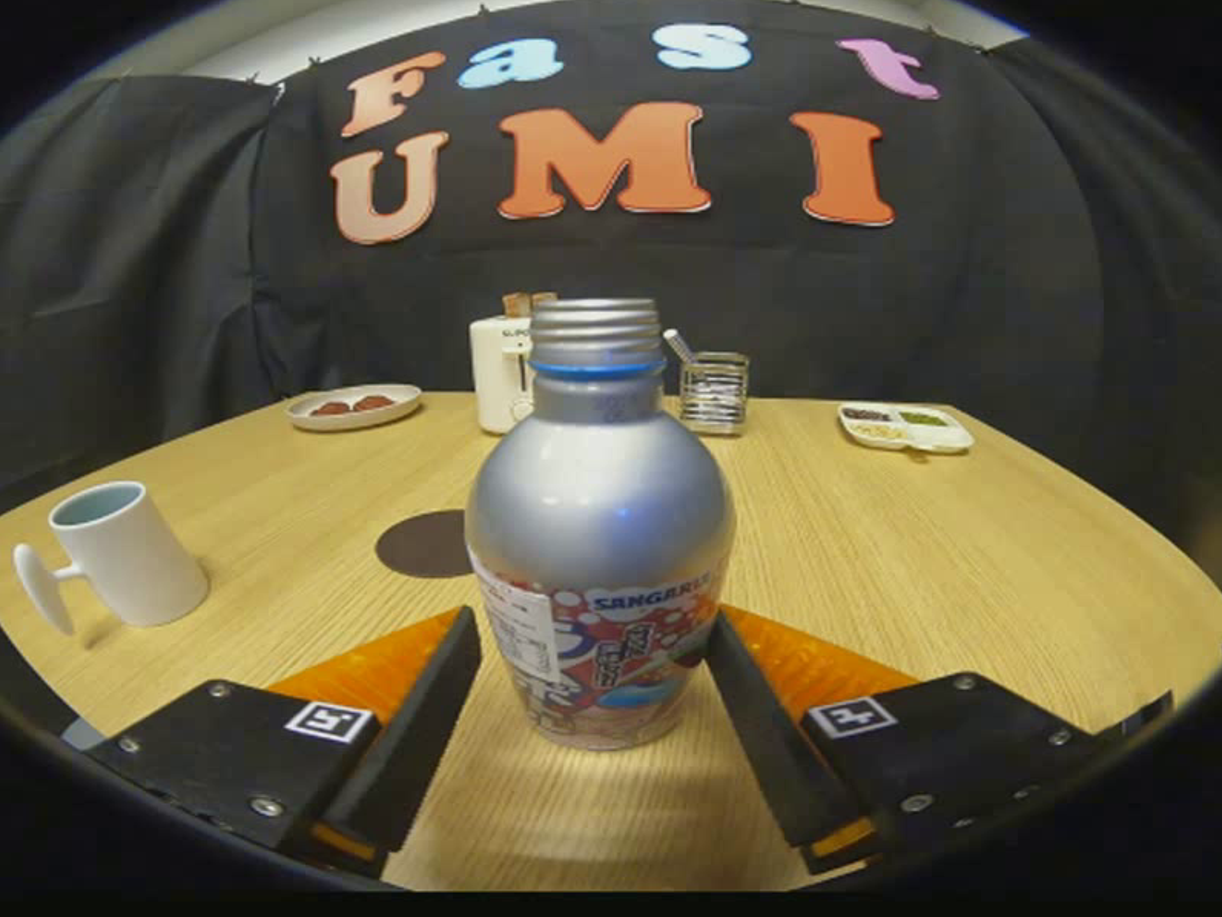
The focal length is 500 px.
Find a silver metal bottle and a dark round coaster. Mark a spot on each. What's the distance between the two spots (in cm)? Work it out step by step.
Silver metal bottle: pixel (597, 530), depth ≈ 10.6 cm
Dark round coaster: pixel (421, 544), depth ≈ 34.1 cm
Gap in the image plane ≈ 13.3 cm
Depth gap = 34.1 - 10.6 = 23.5 cm
Straight-line distance = √(gap in the image plane² + depth gap²) = √(13.3² + 23.5²) = 27.0 cm
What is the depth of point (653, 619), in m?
0.115
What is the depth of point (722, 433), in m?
0.553
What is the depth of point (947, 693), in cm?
7.0
